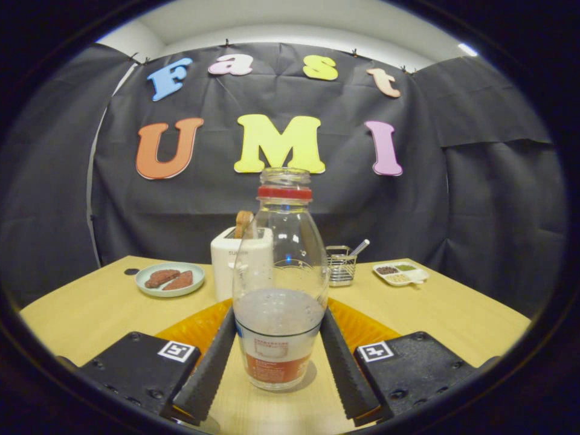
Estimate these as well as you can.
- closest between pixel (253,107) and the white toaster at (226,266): the white toaster at (226,266)
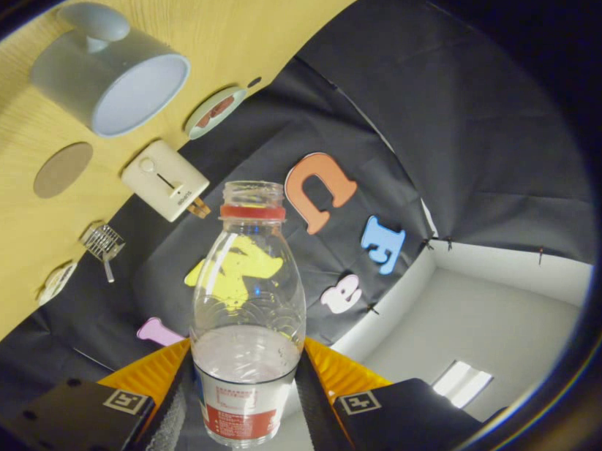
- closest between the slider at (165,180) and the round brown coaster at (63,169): the round brown coaster
